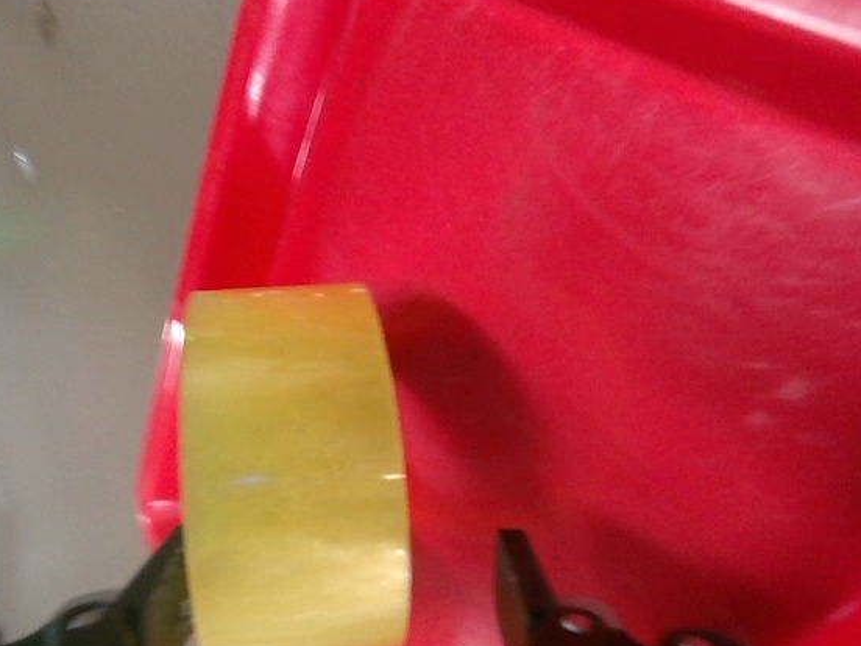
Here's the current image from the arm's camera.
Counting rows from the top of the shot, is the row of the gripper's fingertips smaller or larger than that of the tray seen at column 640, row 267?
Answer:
The row number is larger for the gripper's fingertips.
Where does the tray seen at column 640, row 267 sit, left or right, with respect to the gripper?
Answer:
The answer is right.
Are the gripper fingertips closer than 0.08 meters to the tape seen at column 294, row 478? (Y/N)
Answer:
Y
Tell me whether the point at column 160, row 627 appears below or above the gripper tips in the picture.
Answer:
The point at column 160, row 627 appears below the gripper tips in the picture.
